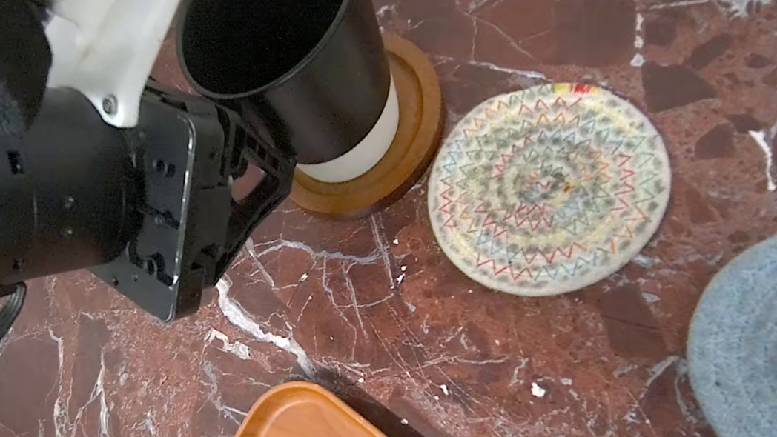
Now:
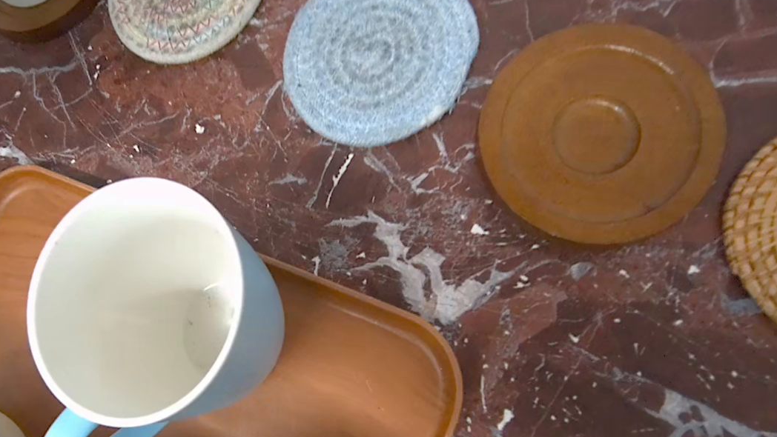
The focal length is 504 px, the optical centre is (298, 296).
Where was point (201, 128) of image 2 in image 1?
[540, 390]
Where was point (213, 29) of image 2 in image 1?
[576, 263]
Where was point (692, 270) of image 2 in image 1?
out of view
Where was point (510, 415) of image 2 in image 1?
out of view
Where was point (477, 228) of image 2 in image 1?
out of view
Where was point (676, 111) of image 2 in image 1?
out of view
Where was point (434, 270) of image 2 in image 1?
out of view
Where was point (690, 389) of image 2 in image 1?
out of view
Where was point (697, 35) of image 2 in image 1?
out of view
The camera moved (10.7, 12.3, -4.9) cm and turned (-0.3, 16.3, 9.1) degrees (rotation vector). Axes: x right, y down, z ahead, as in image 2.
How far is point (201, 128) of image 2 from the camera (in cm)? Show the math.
Match in image 1: (540, 390)
Lens distortion: small, but non-square pixels can throw off triangulation
Estimated depth ≈ 30.6 cm
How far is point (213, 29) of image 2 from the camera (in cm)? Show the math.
Match in image 1: (576, 263)
Lens distortion: small, but non-square pixels can throw off triangulation
Estimated depth ≈ 30.7 cm
